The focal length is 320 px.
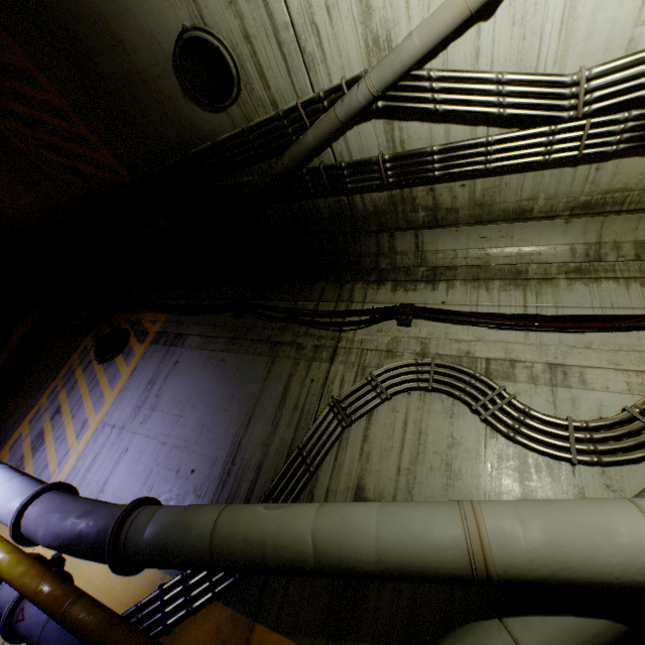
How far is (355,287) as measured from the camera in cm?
541

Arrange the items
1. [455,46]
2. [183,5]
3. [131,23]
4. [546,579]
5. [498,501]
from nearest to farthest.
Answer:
1. [546,579]
2. [498,501]
3. [455,46]
4. [183,5]
5. [131,23]

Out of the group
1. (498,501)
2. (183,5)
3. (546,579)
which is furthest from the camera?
(183,5)

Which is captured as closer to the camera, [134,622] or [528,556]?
[528,556]

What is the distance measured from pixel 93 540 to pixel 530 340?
5115 millimetres

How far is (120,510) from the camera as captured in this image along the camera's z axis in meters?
3.16

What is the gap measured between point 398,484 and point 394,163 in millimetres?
3903

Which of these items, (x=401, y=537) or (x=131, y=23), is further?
(x=131, y=23)

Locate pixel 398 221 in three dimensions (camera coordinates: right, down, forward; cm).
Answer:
(120, -159, 507)

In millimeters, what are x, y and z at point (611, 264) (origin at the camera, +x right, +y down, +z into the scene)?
(3721, -747, 4156)

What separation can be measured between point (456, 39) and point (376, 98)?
33.9 inches

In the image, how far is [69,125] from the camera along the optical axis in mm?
5293

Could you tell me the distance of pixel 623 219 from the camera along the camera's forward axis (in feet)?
13.4

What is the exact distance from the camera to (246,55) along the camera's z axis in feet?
12.3

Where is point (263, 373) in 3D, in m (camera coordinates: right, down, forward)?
(-0.92, 0.79, 5.01)

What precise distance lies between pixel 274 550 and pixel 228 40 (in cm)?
514

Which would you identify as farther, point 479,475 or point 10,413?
point 10,413

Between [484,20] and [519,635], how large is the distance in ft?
16.1

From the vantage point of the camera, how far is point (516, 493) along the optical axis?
3145 millimetres

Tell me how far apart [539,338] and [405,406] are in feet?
5.99

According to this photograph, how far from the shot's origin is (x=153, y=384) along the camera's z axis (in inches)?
223

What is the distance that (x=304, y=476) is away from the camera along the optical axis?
151 inches

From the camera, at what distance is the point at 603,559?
6.15 ft
